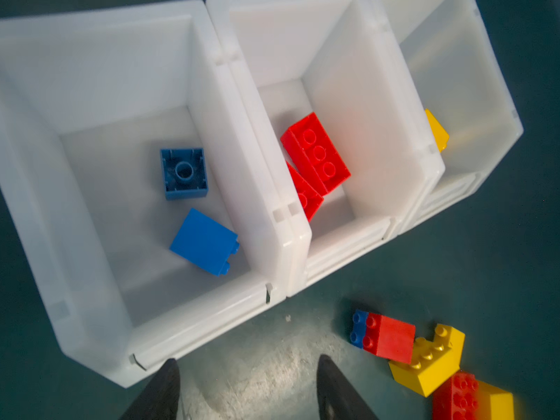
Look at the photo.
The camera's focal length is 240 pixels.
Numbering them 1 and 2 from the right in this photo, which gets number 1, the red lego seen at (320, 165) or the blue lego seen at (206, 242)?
the red lego
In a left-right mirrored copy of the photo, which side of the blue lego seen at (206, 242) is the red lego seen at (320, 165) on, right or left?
left
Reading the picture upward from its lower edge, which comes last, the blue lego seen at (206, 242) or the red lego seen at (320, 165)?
the red lego
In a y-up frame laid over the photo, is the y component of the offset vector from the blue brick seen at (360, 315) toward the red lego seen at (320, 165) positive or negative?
positive
